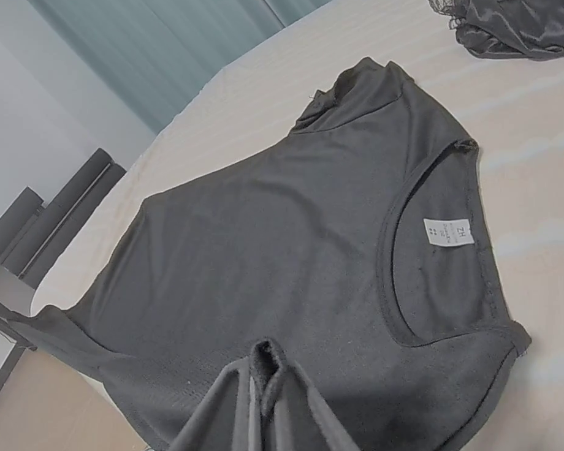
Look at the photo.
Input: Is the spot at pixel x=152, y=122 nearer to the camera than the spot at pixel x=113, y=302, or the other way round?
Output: the spot at pixel x=113, y=302
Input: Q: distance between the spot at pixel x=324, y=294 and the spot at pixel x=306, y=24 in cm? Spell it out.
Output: one hundred fourteen centimetres
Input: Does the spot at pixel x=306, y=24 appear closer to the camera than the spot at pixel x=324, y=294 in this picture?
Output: no
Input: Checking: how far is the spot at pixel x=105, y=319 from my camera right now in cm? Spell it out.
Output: forty-one centimetres
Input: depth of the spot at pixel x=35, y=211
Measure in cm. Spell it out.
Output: one hundred ninety-three centimetres
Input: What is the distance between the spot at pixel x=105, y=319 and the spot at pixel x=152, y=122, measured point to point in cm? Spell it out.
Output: two hundred fifty-four centimetres
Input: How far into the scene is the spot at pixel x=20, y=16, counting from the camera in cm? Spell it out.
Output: one hundred seventy-one centimetres
